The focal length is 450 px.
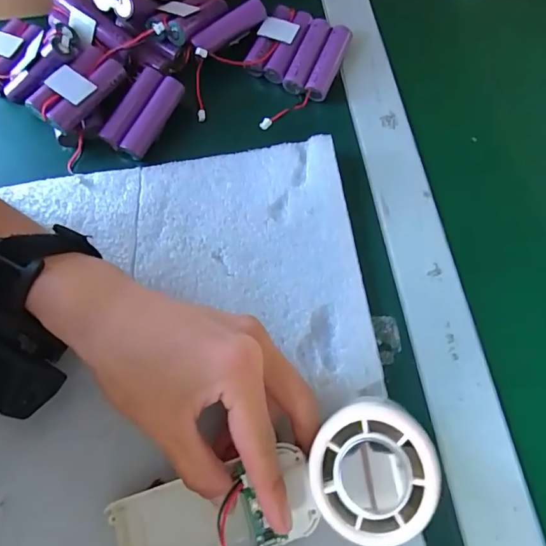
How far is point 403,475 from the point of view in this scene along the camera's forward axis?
20.0 cm

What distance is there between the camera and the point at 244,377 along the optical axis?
0.208 metres

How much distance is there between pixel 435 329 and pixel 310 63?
0.722 feet

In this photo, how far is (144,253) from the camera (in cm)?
30.1

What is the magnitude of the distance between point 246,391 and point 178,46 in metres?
0.273

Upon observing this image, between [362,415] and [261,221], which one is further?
[261,221]

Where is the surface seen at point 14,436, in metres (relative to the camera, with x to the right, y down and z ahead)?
(-0.143, 0.089, 0.269)

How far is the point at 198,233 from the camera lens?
0.996ft

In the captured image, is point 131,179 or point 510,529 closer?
point 510,529

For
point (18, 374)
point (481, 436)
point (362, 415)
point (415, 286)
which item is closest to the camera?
point (362, 415)

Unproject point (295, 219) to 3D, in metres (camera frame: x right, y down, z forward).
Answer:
(0.016, -0.039, 0.299)

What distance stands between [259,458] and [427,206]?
20.1cm

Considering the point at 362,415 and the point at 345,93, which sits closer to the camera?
the point at 362,415

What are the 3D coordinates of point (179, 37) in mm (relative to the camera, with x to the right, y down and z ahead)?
(-71, -183, 330)

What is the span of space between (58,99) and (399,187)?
25.2 cm

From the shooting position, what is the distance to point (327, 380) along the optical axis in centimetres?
26.8

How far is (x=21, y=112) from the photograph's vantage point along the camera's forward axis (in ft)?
1.230

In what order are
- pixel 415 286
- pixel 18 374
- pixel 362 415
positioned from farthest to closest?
pixel 415 286 > pixel 18 374 > pixel 362 415

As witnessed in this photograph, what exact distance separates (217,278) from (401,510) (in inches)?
6.45

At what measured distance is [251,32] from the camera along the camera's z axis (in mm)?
344

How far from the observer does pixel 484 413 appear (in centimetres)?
26.6

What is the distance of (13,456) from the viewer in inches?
10.43

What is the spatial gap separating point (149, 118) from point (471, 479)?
1.043ft
